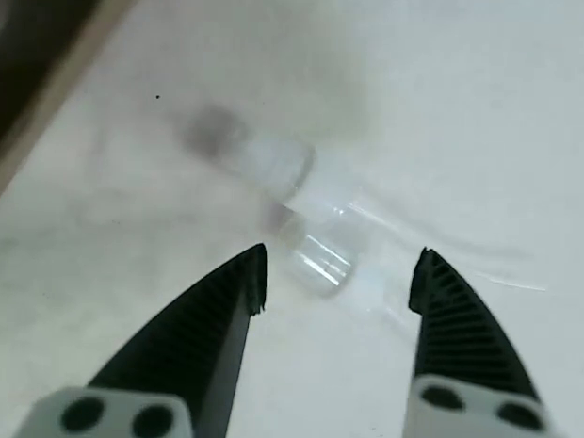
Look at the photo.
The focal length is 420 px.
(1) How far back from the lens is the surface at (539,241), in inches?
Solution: 7.0 in.
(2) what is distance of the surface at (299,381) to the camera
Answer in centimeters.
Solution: 17.7 cm.
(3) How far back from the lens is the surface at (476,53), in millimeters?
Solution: 152 mm.
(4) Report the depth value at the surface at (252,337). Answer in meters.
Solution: 0.167 m.
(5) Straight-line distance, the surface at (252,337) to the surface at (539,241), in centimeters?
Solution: 12.7 cm.
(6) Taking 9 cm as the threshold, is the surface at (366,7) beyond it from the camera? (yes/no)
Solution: Yes.
